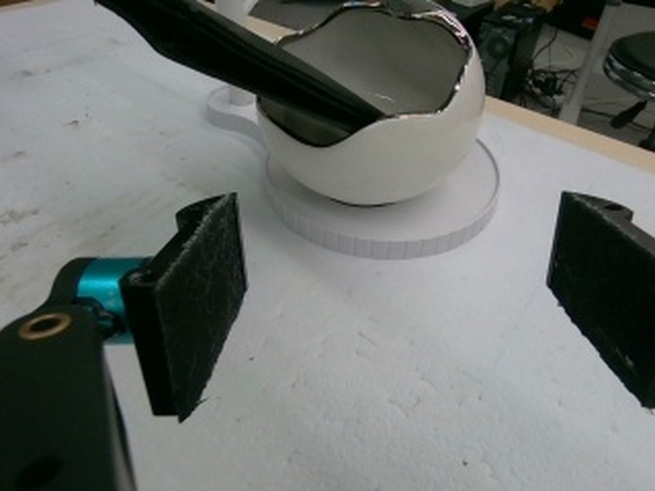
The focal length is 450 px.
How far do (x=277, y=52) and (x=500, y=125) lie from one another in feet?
0.844

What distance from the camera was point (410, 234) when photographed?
0.264m

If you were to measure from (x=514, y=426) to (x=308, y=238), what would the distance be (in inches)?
6.09

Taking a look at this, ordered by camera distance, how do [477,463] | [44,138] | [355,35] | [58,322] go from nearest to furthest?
[58,322] < [477,463] < [355,35] < [44,138]

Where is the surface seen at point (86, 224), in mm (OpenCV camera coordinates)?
(-150, -14, 290)

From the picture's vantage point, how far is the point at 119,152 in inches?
13.69

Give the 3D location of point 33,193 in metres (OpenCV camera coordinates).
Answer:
(-0.196, -0.035, 0.313)

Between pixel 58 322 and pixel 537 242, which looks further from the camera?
pixel 537 242

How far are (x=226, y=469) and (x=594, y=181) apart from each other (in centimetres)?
31.7

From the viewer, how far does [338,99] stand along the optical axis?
0.204 m

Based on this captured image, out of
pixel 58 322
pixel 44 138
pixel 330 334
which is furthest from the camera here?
pixel 44 138

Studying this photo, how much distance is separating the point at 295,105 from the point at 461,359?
14.6cm

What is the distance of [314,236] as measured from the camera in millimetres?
276

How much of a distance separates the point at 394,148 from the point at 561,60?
2.280m

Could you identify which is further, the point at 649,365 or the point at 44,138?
the point at 44,138

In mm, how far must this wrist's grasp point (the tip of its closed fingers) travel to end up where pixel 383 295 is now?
139

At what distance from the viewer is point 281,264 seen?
0.265 metres

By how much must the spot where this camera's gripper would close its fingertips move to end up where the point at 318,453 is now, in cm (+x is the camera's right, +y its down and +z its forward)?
(-2.1, 8.1, 7.6)

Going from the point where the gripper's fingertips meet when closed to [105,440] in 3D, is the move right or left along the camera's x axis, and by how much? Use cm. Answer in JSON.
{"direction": "left", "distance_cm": 4.2}

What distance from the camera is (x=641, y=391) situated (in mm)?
78

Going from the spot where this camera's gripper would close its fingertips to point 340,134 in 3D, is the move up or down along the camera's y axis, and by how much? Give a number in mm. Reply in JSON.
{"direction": "up", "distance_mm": 62}

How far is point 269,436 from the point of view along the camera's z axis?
193 mm

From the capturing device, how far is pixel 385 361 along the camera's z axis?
0.218 meters

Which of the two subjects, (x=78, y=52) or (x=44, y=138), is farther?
(x=78, y=52)

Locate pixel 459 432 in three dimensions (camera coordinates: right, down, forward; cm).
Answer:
(5.8, 8.3, 19.2)

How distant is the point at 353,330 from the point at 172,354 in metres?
0.161

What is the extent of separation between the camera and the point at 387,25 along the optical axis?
0.275m
